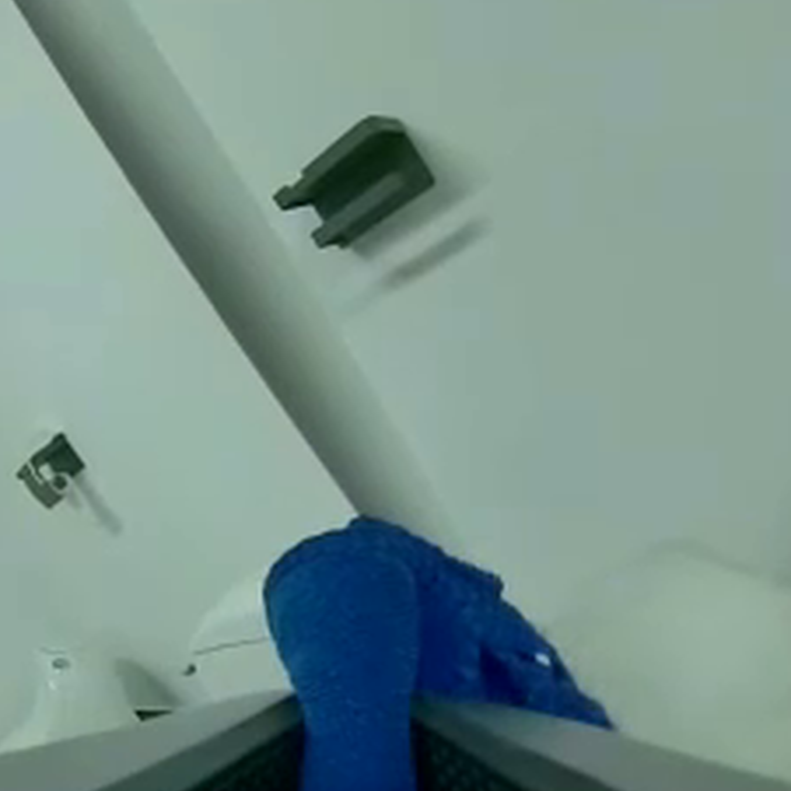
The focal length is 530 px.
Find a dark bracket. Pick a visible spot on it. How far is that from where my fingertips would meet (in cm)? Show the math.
Where the fingertips would meet: pixel (336, 686), depth ≈ 10.7 cm
Dark bracket: pixel (369, 173), depth ≈ 62.2 cm
Forward = object depth − fingertip depth = 62.2 − 10.7 = 51.5 cm
Right of the fingertips ≈ 0.8 cm
Down from the fingertips ≈ -38.6 cm
Distance = √(forward² + right² + down²) = √(51.5² + 0.8² + (-38.6)²) = 64.4 cm
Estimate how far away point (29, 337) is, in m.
1.15
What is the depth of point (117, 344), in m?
1.02
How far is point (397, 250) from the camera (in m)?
0.71
